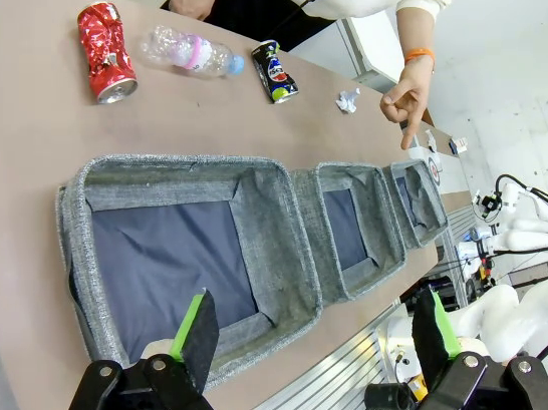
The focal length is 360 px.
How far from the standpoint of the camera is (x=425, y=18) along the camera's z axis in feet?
2.153

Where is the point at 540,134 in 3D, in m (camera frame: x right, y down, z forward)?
(2.649, -0.709, 2.900)

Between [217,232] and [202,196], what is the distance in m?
0.050

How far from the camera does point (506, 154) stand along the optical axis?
10.417ft

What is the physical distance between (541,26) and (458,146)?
5.935 ft

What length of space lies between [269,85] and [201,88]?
0.509 feet

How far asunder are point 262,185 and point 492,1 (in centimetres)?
326.8

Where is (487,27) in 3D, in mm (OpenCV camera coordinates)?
(2062, -1753, 2829)

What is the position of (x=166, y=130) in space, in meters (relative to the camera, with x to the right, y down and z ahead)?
(-0.143, -0.097, 0.460)

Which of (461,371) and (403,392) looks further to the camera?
(403,392)

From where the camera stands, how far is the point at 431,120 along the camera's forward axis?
3600 millimetres

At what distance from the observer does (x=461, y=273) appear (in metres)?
1.892

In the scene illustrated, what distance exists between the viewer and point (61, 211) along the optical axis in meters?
0.313

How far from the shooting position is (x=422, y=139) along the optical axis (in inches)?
79.55

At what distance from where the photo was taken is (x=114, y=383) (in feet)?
0.287

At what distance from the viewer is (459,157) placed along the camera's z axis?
9.655 feet

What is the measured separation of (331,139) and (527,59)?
3.503 meters

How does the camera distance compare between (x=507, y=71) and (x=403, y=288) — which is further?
(x=507, y=71)

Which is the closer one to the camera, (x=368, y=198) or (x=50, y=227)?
(x=50, y=227)

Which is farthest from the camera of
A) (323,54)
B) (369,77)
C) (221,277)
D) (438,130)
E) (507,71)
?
(507,71)

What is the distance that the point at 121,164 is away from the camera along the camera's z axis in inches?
12.27

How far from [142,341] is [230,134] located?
0.330 metres

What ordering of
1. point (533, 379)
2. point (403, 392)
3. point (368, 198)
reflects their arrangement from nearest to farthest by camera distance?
point (533, 379)
point (368, 198)
point (403, 392)
